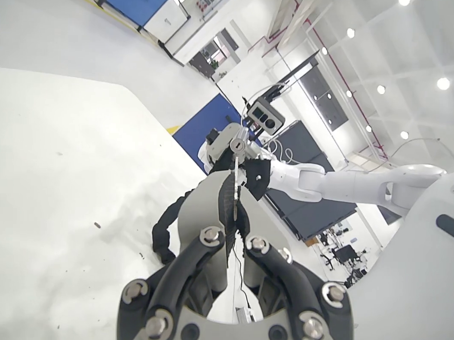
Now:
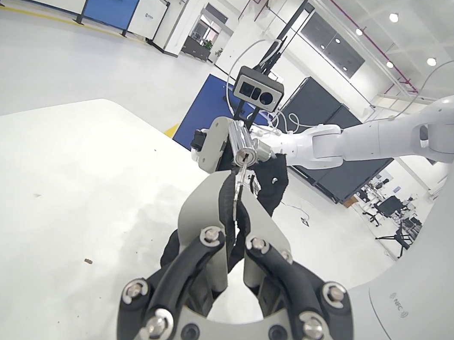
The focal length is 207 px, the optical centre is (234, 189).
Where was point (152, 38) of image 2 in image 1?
[164, 42]
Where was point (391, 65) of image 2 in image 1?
[370, 129]
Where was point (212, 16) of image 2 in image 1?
[224, 41]
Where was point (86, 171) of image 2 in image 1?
[102, 144]
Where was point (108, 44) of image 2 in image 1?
[122, 34]
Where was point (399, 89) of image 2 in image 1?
[371, 152]
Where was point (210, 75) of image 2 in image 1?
[219, 94]
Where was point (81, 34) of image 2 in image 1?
[98, 17]
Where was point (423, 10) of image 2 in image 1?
[406, 90]
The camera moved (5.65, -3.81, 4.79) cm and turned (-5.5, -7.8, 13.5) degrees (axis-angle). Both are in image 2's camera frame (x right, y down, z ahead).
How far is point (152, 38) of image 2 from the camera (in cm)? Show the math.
In image 1: (164, 42)
Lens distortion: too large to triangulate
Depth by eye ≈ 481.1 cm
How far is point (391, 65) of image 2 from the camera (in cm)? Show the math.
In image 1: (370, 129)
Lens distortion: too large to triangulate
Depth by eye ≈ 520.2 cm
